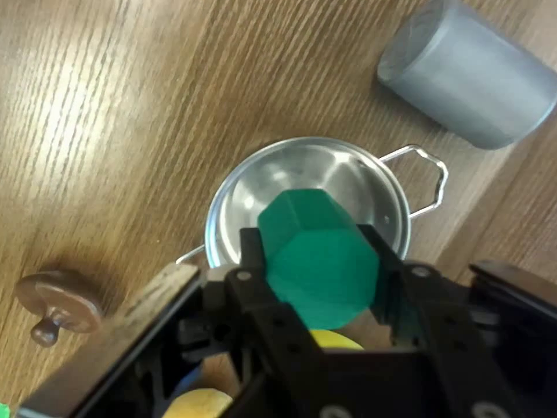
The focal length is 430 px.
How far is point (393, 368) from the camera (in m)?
0.09
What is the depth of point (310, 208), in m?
0.16
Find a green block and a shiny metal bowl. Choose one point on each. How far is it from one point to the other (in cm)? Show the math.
Green block: pixel (319, 253), depth ~ 13.9 cm
Shiny metal bowl: pixel (301, 163), depth ~ 20.5 cm
Gap in the image plane ~ 3.7 cm
Depth gap = 20.5 - 13.9 = 6.6 cm
Total distance = sqrt(gap in the image plane**2 + depth gap**2) = sqrt(3.7**2 + 6.6**2) = 7.6 cm
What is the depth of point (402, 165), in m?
0.23
